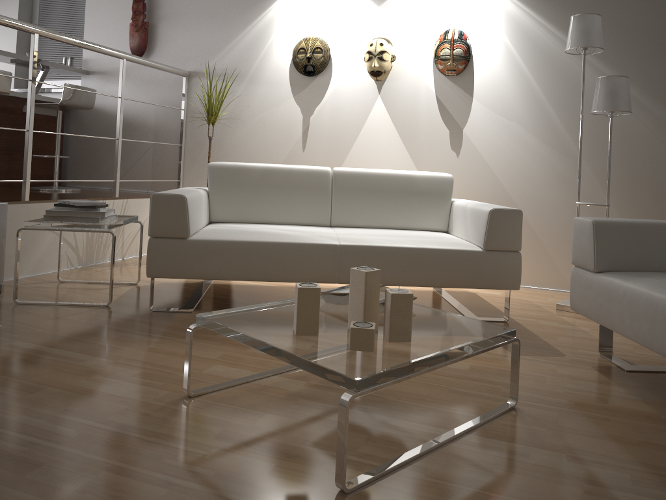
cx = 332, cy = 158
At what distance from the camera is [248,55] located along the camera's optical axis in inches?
182

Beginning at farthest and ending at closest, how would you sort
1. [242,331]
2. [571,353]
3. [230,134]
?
[230,134] → [571,353] → [242,331]

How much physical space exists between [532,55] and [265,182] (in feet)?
6.60

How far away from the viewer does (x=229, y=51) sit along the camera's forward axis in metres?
4.69

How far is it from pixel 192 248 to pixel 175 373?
0.75 m

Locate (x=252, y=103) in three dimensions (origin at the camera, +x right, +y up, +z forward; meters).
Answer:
(-0.65, 0.44, 4.60)

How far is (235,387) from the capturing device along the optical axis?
186 cm

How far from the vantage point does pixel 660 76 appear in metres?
3.58

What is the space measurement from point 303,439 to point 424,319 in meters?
0.55

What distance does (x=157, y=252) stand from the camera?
2612 millimetres

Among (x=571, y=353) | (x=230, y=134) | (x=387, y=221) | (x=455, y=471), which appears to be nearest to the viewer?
(x=455, y=471)

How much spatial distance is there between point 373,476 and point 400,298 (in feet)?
1.47

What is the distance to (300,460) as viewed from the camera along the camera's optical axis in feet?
4.63

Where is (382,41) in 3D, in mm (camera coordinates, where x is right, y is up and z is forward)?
(356, 851, 4132)

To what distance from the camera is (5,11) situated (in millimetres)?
5624

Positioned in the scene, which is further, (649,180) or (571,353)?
(649,180)

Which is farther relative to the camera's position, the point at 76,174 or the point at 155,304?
the point at 76,174

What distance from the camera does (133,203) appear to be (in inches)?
167

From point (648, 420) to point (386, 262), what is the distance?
122 centimetres

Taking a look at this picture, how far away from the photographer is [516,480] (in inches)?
53.8

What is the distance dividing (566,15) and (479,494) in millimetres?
3251

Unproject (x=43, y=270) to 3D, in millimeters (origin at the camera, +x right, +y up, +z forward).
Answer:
(-1779, -685, 3496)
